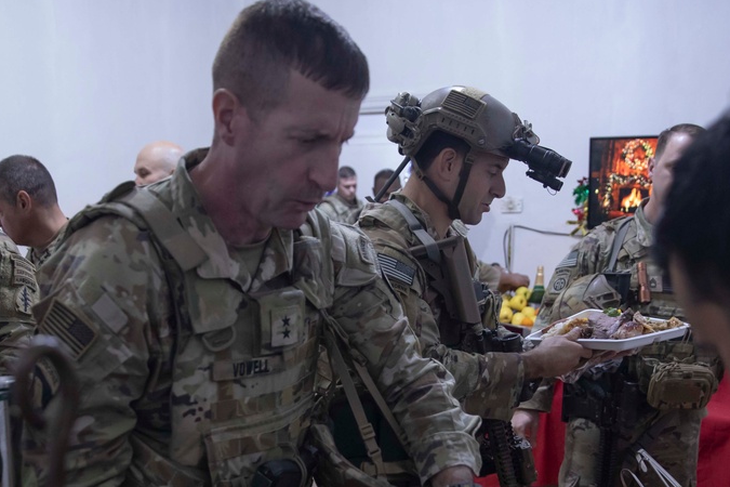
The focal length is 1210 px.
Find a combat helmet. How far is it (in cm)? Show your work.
Pixel: (473, 130)
Edges: (386, 108), (570, 165)
Size in the image = sqrt((570 - 386)**2 + (165 - 108)**2) = 193 px
Actual size ~ 33.2 cm
Depth = focal length * actual size / size in the image = 1210 * 33.2 / 193 = 208.1 cm
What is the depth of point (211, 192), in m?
1.459
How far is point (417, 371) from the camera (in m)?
1.628
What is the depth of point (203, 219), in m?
1.436
